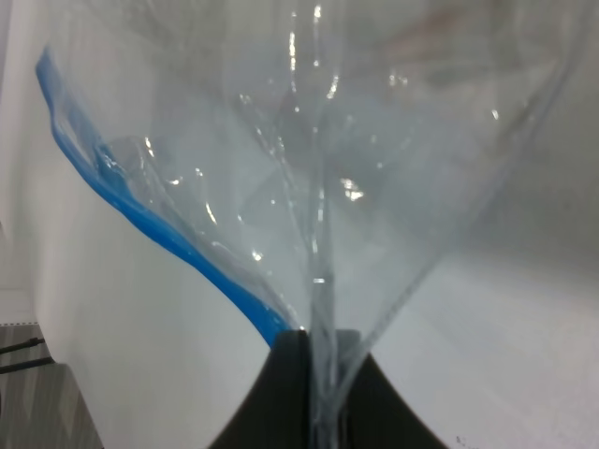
From where this photo was taken, how far away is the surface at column 510, row 261?
A. 31.8 cm
B. 14.7 cm
B.
Are the camera and the surface at column 420, row 300 separated by more than 39 cm?
A. Yes
B. No
B.
Please tell me the depth of the surface at column 147, row 295 as seen from the camera.
A. 34.4 cm
B. 118.6 cm
C. 78.5 cm
D. 52.0 cm
A.
What's the camera depth reading for the surface at column 581, row 232?
A. 13.3 cm
B. 20.0 cm
C. 5.9 cm
D. 8.9 cm
A.
Which of the two, the surface at column 59, row 238 or the surface at column 495, row 208, is further from the camera?
A. the surface at column 59, row 238
B. the surface at column 495, row 208
A.
